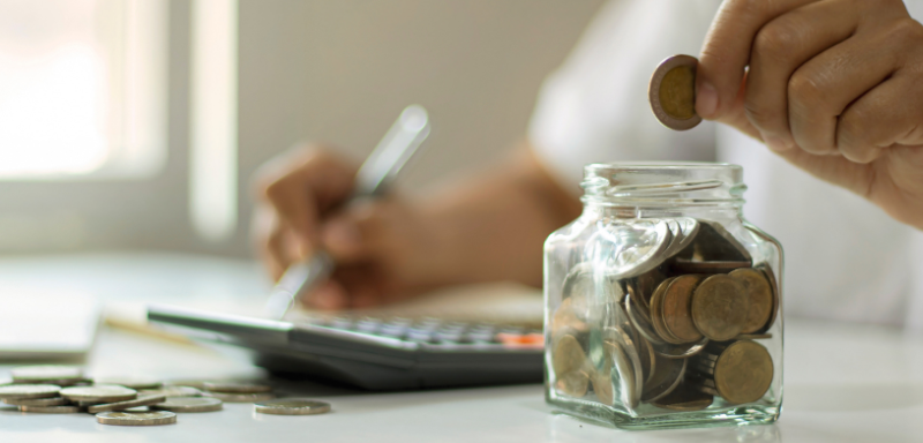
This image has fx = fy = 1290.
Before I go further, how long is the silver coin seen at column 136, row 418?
2.7 centimetres
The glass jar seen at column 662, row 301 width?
7.7 centimetres
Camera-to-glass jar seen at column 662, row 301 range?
40.4 centimetres
